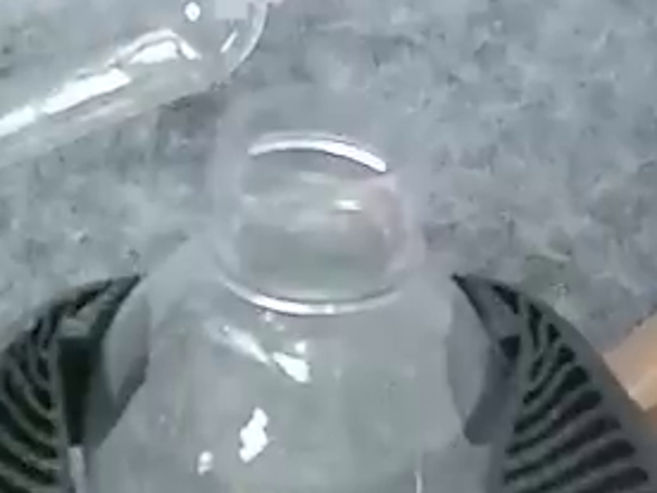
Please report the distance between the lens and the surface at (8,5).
23.7 cm.
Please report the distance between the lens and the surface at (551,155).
24.9 cm.
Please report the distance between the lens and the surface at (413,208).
24.2 cm.
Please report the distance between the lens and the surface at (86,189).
23.2 cm.
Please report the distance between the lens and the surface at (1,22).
23.6 cm.
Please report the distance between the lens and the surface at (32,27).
23.7 cm.
